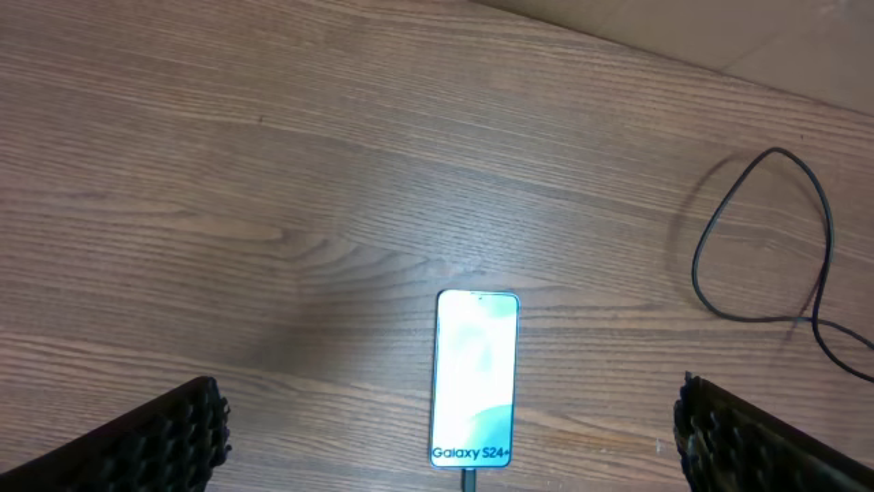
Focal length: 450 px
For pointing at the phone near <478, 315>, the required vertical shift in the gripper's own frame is down.
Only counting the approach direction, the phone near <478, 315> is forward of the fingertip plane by 26.5 centimeters.
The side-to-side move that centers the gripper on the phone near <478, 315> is 3.7 centimeters right.
